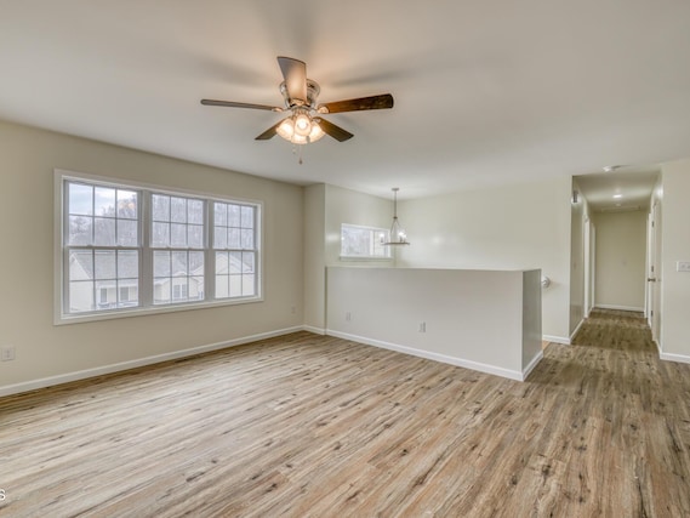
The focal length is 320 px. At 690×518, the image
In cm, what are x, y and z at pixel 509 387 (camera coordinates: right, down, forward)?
(169, 132, 338)

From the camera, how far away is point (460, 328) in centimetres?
400

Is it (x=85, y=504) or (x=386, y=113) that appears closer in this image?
(x=85, y=504)

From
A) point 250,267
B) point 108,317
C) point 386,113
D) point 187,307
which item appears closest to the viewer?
point 386,113

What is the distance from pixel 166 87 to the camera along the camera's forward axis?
2.33m

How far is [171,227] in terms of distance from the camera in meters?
4.09

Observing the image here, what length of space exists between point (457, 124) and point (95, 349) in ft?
14.6

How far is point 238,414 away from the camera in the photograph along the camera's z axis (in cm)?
269

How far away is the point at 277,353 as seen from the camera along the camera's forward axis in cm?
435

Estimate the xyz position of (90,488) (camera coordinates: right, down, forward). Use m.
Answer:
(-1.49, 1.34, 1.80)

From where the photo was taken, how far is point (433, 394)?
3.18 metres

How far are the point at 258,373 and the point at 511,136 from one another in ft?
12.2

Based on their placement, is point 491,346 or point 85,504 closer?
point 85,504

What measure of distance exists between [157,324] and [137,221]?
1.29 metres

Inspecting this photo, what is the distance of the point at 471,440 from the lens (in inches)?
94.7

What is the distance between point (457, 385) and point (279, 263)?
127 inches

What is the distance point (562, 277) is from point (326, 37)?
489cm

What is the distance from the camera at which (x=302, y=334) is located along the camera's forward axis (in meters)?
5.45

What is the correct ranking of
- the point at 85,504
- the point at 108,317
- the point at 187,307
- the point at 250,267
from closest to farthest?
the point at 85,504, the point at 108,317, the point at 187,307, the point at 250,267

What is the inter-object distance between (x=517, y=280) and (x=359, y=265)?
3.11m

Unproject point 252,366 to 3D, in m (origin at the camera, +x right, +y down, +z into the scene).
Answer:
(-1.12, 1.30, 3.81)

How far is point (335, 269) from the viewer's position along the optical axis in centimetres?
531

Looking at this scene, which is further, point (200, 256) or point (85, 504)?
point (200, 256)
